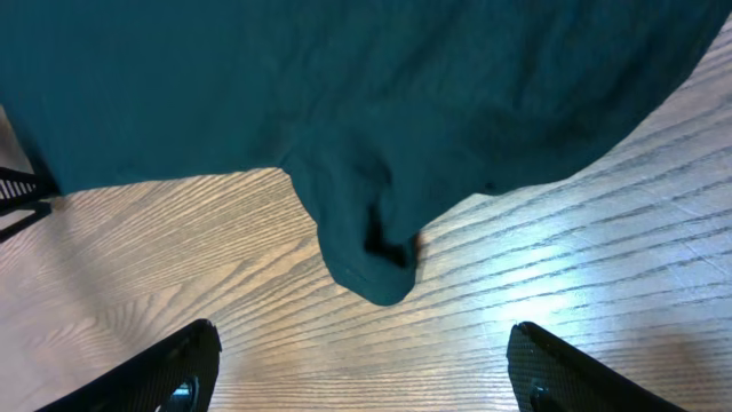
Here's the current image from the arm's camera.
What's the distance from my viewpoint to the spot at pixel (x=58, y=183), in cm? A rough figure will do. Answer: 41
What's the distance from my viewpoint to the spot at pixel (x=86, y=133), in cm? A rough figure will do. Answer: 35
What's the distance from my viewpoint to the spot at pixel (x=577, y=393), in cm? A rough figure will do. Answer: 7
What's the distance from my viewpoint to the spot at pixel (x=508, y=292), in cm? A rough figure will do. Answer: 20
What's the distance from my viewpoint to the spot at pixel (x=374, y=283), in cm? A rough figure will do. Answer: 23
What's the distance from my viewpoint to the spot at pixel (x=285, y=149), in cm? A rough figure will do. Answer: 24
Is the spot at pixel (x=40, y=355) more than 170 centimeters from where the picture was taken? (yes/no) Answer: no
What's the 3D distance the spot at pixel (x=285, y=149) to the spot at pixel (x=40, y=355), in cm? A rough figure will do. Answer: 83
